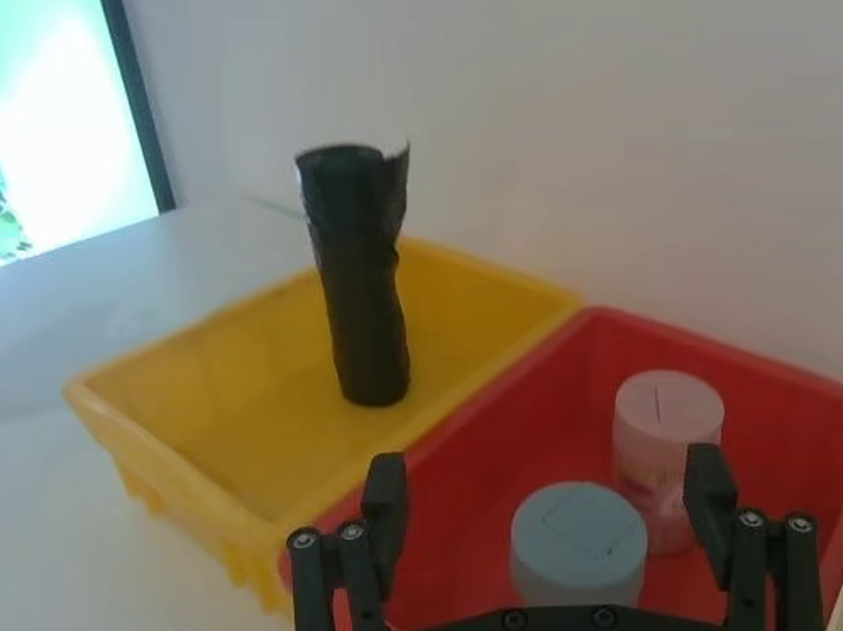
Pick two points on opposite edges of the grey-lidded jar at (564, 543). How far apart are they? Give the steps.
Real span ≈ 5.1 cm
Edges: (510, 543), (647, 543)
Apparent span = 647 - 510 = 137 px
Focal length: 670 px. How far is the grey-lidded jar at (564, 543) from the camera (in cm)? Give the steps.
Depth = focal length × real span / apparent span = 670 × 5.1 / 137 = 24.9 cm
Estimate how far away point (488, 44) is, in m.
0.45
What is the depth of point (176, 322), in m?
0.54
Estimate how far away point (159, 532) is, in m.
0.35
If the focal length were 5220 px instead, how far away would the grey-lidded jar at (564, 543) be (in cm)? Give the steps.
Depth = focal length × real span / apparent span = 5220 × 5.1 / 137 = 194.3 cm
